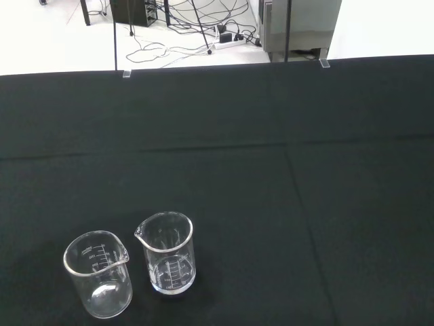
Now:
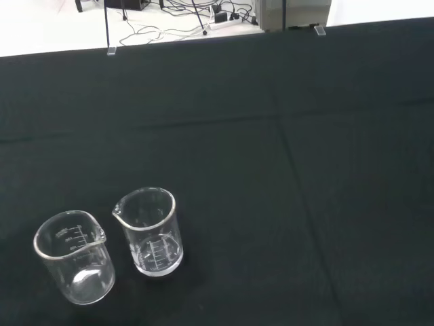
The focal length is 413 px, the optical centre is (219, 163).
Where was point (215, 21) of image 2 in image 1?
[220, 41]
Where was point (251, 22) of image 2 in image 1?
[254, 43]
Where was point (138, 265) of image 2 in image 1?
[154, 284]
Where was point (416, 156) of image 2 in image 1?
[412, 189]
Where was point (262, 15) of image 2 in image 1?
[265, 38]
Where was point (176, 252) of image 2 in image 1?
[190, 273]
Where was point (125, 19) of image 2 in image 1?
[132, 34]
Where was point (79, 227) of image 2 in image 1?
[102, 245]
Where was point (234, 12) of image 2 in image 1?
[238, 33]
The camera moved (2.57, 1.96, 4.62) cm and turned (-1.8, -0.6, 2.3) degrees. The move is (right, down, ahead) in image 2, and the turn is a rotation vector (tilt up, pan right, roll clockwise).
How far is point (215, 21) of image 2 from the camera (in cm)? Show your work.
Match in image 1: (220, 41)
Lens distortion: small
With the camera's turn undone = (220, 41) rotated by (1.8, 0.6, -2.3) degrees = (219, 27)
Disparity in y = 27 - 21 = 6 px, too small to triangulate
Estimated depth ≈ 288.6 cm
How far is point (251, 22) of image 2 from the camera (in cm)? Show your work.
Match in image 1: (254, 43)
Lens distortion: small
With the camera's turn undone = (254, 43) rotated by (1.8, 0.6, -2.3) degrees = (254, 27)
Disparity in y = 27 - 22 = 5 px, too small to triangulate
Estimated depth ≈ 285.1 cm
